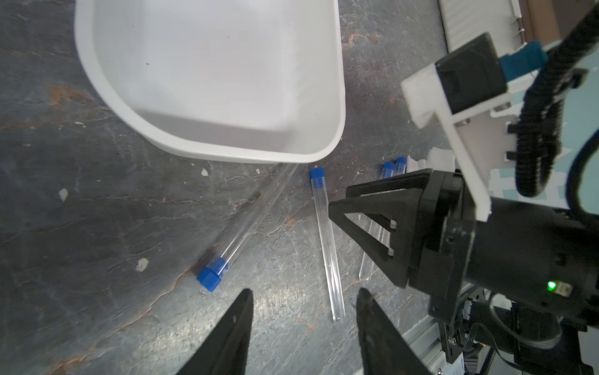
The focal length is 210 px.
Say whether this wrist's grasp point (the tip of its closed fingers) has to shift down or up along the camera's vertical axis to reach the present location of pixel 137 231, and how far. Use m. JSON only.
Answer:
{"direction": "up", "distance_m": 0.019}

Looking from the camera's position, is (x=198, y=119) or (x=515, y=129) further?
(x=198, y=119)

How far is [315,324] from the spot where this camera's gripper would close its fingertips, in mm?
144

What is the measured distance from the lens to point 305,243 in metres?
0.217

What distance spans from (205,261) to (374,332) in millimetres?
136

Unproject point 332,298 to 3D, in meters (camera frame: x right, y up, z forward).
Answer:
(0.033, -0.119, 0.228)

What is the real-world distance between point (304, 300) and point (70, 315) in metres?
0.167

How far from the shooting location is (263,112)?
0.205 meters

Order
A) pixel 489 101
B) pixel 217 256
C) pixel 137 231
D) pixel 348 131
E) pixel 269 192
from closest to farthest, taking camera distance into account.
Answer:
pixel 489 101, pixel 137 231, pixel 217 256, pixel 269 192, pixel 348 131

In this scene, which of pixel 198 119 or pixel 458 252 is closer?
pixel 458 252

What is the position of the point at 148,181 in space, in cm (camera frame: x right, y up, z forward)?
(-10.9, 0.0, 14.8)

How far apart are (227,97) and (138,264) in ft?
0.453

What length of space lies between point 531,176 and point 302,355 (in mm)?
223

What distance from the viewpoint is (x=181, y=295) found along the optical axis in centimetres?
15.1

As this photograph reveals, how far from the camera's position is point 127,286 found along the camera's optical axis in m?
0.135

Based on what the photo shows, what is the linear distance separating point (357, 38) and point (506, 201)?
283 mm

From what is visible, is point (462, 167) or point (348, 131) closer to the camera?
point (462, 167)

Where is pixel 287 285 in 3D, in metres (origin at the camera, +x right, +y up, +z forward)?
(-0.014, -0.092, 0.200)

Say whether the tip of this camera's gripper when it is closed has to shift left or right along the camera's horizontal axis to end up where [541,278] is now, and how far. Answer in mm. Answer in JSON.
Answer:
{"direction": "right", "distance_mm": 131}

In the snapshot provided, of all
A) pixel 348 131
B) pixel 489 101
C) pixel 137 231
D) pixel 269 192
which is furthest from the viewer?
pixel 348 131

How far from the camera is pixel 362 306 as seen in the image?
84mm

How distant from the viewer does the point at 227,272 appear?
171 millimetres

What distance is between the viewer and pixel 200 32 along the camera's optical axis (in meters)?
0.180

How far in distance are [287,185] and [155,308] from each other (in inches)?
5.33

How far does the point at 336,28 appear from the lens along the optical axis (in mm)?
187

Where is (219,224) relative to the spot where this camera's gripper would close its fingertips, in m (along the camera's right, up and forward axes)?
(-0.068, 0.018, 0.077)

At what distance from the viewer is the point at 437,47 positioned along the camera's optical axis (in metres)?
0.499
